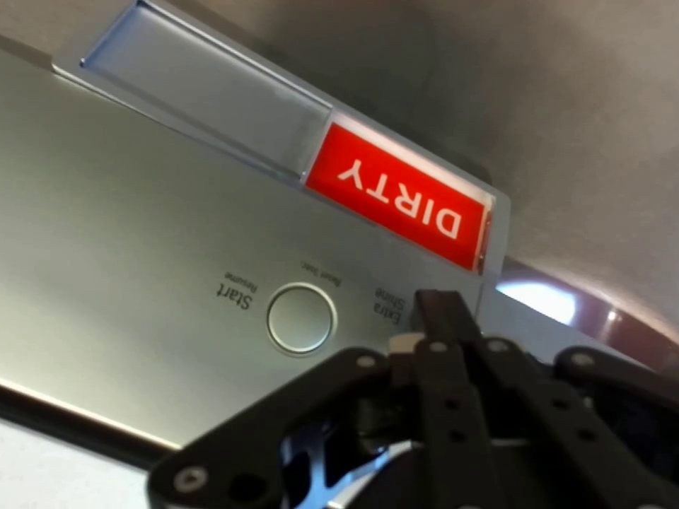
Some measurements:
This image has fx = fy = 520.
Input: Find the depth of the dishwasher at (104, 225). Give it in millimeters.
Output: 155mm.
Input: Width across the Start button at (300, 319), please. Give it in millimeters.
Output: 22mm.
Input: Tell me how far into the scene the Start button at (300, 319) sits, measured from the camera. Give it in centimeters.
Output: 16.5cm.
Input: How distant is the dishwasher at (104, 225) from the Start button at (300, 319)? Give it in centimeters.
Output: 6.5cm.
